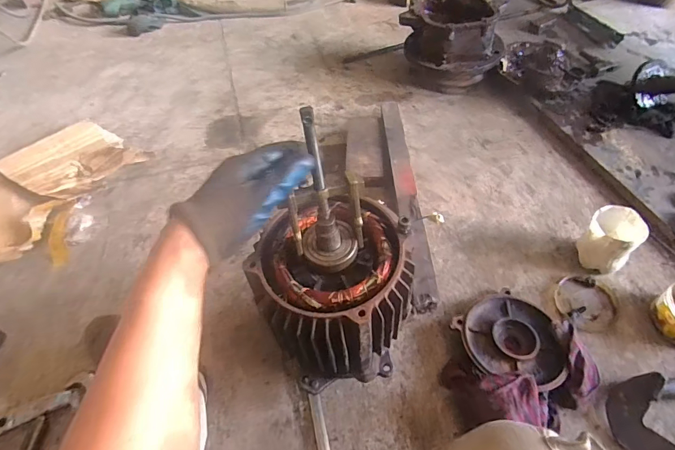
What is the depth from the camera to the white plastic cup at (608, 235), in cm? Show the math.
Edge pixels: (634, 210), (584, 268)
True size across the view ~ 15.6 cm
Apparent size = sqrt((634 - 584)**2 + (268 - 210)**2) = 77 px
Focal length ~ 390 px
Distance = focal length * true size / apparent size = 390 * 15.6 / 77 = 79.0 cm
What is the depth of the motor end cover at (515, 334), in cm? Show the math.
Edge pixels: (486, 295), (545, 393)
True size across the view ~ 20.7 cm
Apparent size = sqrt((545 - 486)**2 + (393 - 295)**2) = 114 px
Distance = focal length * true size / apparent size = 390 * 20.7 / 114 = 70.8 cm
